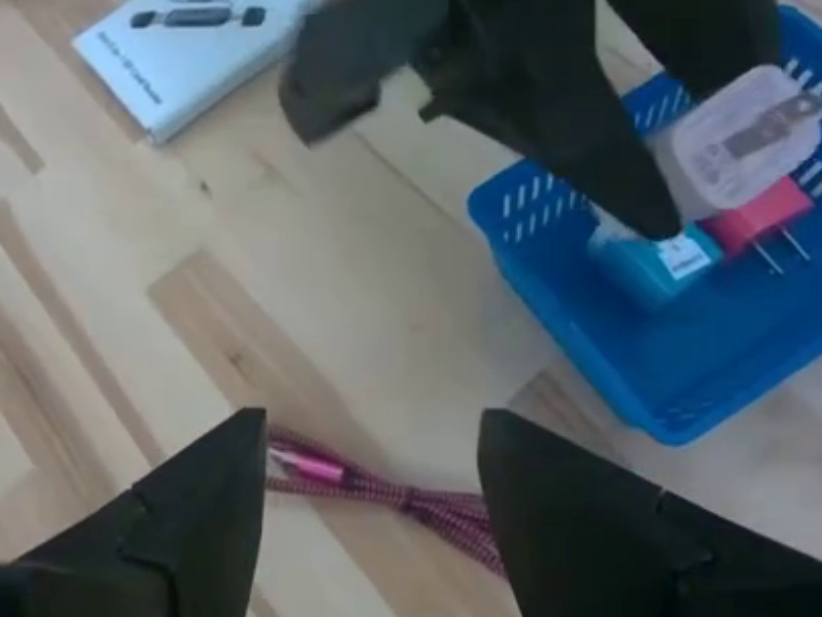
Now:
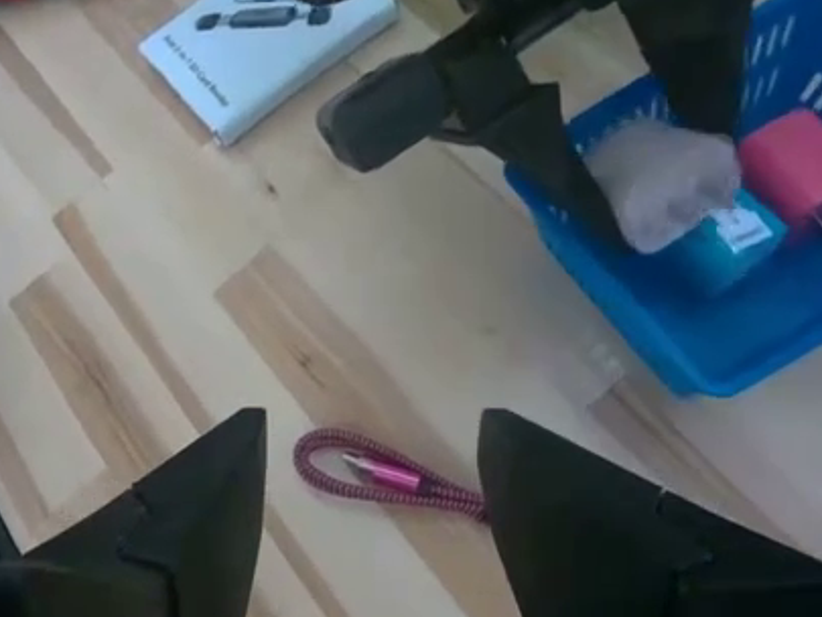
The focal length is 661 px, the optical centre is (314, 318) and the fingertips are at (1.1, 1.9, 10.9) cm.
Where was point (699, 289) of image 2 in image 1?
[636, 304]
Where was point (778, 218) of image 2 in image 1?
[716, 245]
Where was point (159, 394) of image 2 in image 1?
[88, 391]
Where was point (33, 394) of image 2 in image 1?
out of view
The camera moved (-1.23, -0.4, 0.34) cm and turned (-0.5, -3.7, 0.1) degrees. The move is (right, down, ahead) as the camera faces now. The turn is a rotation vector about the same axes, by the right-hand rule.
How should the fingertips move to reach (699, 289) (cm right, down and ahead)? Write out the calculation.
Same point in image 1: (636, 304)
Lens distortion: small
Without the rotation = (636, 304) rotated by (0.5, 3.7, -0.1) degrees = (691, 297)
Disparity in x = 691 − 699 = -8 px, too small to triangulate
Depth by eye ≈ 26.5 cm
Right of the camera ≈ 15.6 cm
Down from the camera ≈ -1.2 cm
Offset = (right, down, depth) − fingertips = (15.6, -1.2, 26.5) − (1.1, 1.9, 10.9) = (14.5, -3.1, 15.6) cm
Is that point where the fingertips would close? no
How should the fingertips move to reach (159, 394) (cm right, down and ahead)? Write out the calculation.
Same point in image 1: (88, 391)
Lens distortion: small
Without the rotation = (88, 391) rotated by (0.5, 3.7, -0.1) degrees = (135, 384)
Disparity in x = 135 − 159 = -24 px
Pixels from centre = 135 − 314 = -179 px
Depth = (focal length × move right − pixels from centre × move ahead) ÷ disparity = (661 × (-1.23) − (-179) × 0.34) ÷ (-24) = (-813.03 − (-60.86)) ÷ (-24) = -752.17 ÷ (-24) = 31.3 cm
Right of the camera = (x − centre x) × depth ÷ focal length = (159 − 314) × 31.3 ÷ 661 = -7.3 cm
Down from the camera = (y − centre y) × depth ÷ focal length = (394 − 318) × 31.3 ÷ 661 = 3.6 cm
Offset = (right, down, depth) − fingertips = (-7.3, 3.6, 31.3) − (1.1, 1.9, 10.9) = (-8.4, 1.7, 20.4) cm
Is that point where the fingertips would close? no
